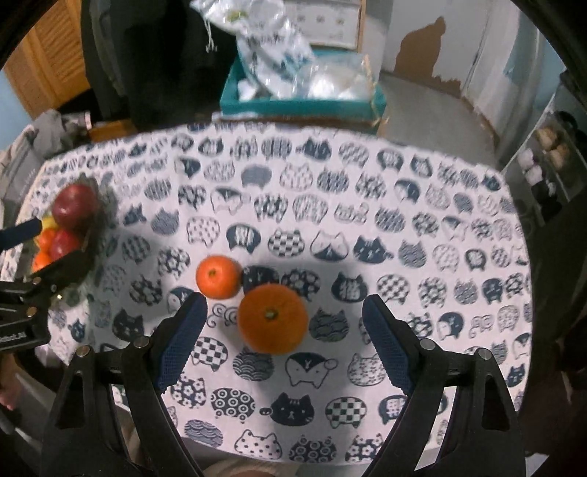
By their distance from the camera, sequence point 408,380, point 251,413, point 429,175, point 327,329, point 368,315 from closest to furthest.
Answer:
point 408,380 → point 368,315 → point 251,413 → point 327,329 → point 429,175

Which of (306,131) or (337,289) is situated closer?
(337,289)

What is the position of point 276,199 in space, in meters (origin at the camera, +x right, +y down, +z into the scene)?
(-0.009, -0.046, 0.273)

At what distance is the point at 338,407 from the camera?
0.162 m

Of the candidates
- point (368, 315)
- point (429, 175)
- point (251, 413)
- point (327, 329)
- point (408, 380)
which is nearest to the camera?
point (408, 380)

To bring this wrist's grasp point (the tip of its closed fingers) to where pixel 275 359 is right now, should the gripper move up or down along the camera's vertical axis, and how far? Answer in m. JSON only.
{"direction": "down", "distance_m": 0.081}

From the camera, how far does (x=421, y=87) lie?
1073 millimetres

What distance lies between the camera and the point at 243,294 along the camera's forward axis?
226mm

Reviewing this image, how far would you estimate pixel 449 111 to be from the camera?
0.963 meters

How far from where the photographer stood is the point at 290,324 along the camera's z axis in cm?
17.0

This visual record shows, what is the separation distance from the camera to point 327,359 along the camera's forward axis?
19.5cm

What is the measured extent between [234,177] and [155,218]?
11.5cm

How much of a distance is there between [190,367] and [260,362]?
0.238 ft

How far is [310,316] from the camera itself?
0.716ft

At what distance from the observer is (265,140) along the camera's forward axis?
290 millimetres

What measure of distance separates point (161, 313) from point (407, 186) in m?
0.342

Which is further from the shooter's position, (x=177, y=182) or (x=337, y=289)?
(x=177, y=182)

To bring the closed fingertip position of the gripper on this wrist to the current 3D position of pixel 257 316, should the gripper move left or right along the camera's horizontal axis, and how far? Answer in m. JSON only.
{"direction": "left", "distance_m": 0.022}

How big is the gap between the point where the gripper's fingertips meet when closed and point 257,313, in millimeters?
57

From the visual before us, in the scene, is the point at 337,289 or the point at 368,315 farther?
the point at 337,289

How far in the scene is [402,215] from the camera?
0.260m

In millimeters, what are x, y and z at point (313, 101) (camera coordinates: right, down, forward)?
(57, -264, 380)

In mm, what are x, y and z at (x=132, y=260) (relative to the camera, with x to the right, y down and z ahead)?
(-180, 27, 225)

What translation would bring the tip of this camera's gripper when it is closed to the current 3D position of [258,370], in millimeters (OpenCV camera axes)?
(-25, 91, 61)

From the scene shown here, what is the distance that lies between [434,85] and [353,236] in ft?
5.493

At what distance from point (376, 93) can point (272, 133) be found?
0.877 feet

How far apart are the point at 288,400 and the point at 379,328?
141 millimetres
